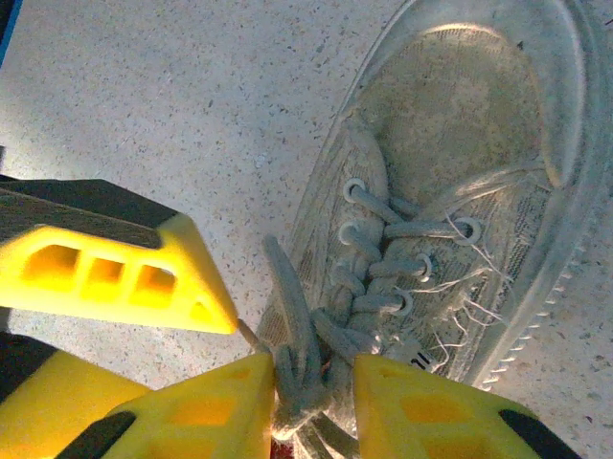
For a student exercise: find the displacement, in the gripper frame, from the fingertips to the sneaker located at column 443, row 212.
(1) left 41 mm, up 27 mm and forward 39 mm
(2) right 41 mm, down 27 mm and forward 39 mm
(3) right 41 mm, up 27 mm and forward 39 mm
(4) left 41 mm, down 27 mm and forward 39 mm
3
